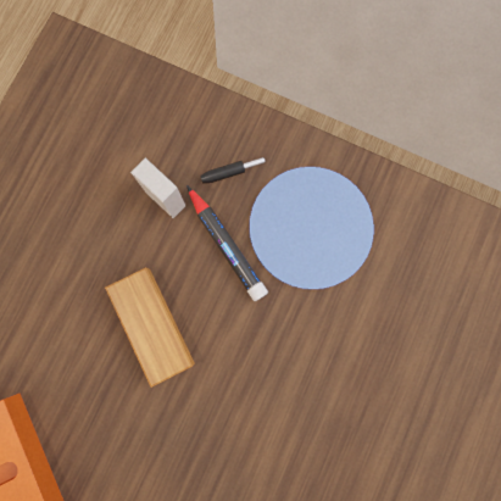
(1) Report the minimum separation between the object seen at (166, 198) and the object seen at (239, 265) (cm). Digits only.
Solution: 0.6
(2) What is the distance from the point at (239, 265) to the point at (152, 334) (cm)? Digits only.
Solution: 8.3
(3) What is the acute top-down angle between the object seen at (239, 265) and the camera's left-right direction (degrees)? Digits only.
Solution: 56
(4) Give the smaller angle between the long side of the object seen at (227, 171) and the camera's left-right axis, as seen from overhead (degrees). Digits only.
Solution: 18
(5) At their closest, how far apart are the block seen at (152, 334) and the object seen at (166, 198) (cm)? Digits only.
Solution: 4.5
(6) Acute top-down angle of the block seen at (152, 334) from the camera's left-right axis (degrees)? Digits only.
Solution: 63
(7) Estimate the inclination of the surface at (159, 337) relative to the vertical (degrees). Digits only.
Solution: 90
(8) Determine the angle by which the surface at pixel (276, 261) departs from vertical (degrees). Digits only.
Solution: 90
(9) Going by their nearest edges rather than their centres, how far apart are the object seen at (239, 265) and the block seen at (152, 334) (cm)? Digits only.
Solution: 5.4
